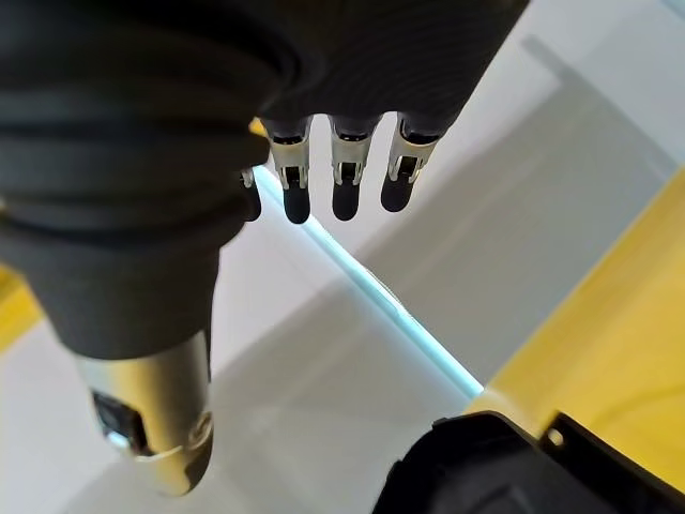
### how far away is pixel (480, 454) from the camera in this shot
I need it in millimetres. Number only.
161

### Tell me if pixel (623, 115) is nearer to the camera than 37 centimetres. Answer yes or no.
no

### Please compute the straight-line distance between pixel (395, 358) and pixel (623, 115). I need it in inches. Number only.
26.7

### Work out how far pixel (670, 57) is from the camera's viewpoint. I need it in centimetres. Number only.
70.4

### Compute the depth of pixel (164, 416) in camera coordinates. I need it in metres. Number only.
0.111

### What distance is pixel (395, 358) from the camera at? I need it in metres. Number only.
0.603

